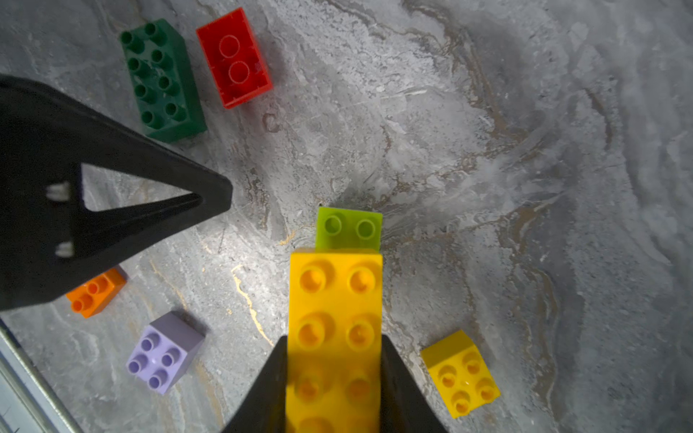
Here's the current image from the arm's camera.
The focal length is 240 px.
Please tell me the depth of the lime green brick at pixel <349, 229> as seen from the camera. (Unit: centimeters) About 11.8 centimeters.
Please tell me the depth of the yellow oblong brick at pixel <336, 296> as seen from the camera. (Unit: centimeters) About 8.1 centimeters.
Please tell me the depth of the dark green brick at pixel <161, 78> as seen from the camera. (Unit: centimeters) About 14.9 centimeters.
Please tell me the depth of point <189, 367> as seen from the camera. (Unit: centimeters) About 17.4 centimeters.
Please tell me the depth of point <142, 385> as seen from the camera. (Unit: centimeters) About 17.6 centimeters.
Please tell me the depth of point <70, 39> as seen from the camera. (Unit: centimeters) About 17.2 centimeters.
